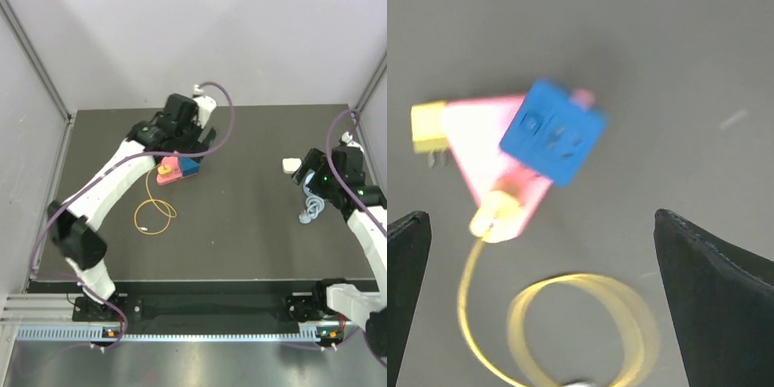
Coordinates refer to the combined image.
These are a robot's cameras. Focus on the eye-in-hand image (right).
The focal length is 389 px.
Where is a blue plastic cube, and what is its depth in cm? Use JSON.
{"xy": [553, 133], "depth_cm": 28.1}
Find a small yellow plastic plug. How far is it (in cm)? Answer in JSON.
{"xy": [426, 124], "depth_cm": 38.5}
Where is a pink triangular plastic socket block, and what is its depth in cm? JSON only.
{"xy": [478, 145], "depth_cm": 35.3}
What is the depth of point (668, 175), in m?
0.353
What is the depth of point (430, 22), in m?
0.403
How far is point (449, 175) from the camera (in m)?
0.411
